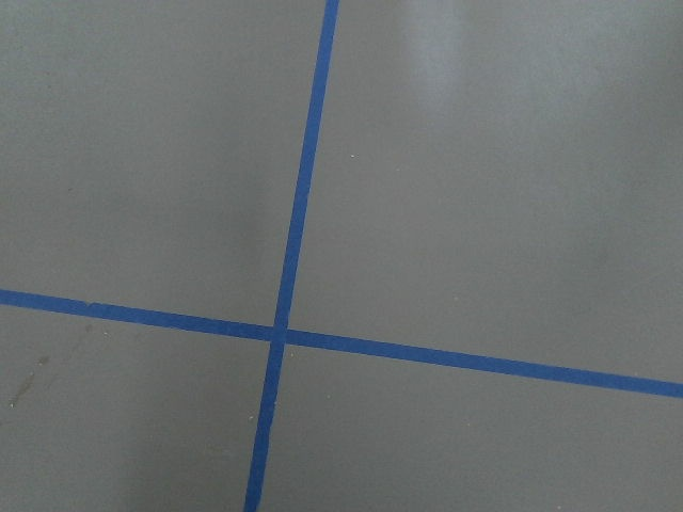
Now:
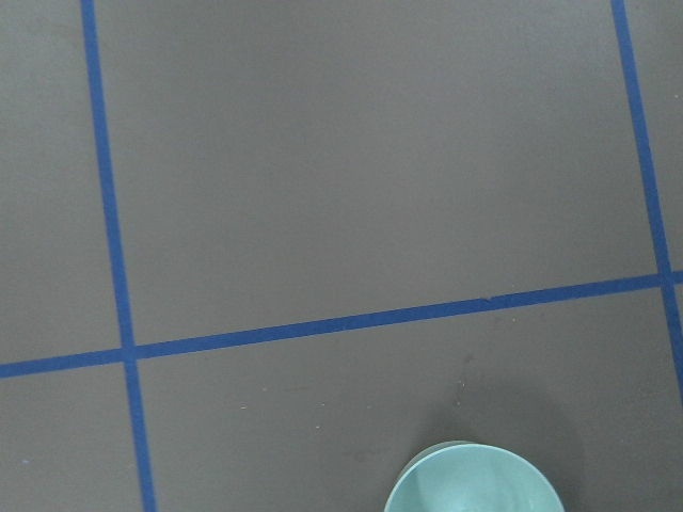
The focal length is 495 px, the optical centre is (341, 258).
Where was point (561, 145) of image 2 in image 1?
[218, 171]
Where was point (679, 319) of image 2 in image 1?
[279, 382]
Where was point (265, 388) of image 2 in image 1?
out of view
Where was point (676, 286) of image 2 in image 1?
[286, 345]
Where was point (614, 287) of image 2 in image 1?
[222, 328]
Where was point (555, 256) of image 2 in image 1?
[172, 279]
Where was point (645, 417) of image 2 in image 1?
[208, 478]
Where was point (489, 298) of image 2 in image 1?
[89, 302]
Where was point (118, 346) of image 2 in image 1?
out of view
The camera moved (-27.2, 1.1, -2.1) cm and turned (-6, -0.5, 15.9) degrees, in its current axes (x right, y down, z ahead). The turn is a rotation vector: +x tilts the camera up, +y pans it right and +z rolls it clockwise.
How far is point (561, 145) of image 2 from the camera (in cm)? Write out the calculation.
Match in image 1: (218, 171)
Lens distortion: small
With the camera's turn undone = (218, 171) rotated by (6, 0.5, -15.9) degrees = (193, 155)
Shift in x = 193 - 561 = -368 px
Pixels from centre = 193 - 341 = -148 px
Depth = (focal length * move right - pixels from centre * move ahead) / shift = (495 * (-27.2) - (-148) * (-2.1)) / (-368) = (-13464 - 310.8) / (-368) = -13774.8 / (-368) = 37.4 cm
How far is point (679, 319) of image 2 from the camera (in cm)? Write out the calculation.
Match in image 1: (279, 382)
Lens distortion: small
With the camera's turn undone = (279, 382) rotated by (6, 0.5, -15.9) degrees = (313, 340)
Shift in x = 313 - 679 = -366 px
Pixels from centre = 313 - 341 = -28 px
Depth = (focal length * move right - pixels from centre * move ahead) / shift = (495 * (-27.2) - (-28) * (-2.1)) / (-366) = (-13464 - 58.8) / (-366) = -13522.8 / (-366) = 36.9 cm
